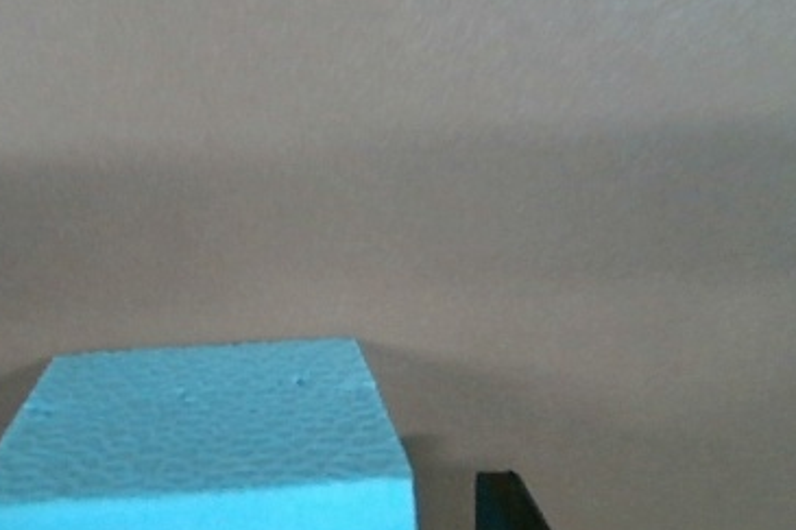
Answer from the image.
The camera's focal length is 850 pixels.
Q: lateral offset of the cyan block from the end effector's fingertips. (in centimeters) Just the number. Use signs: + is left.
0.2
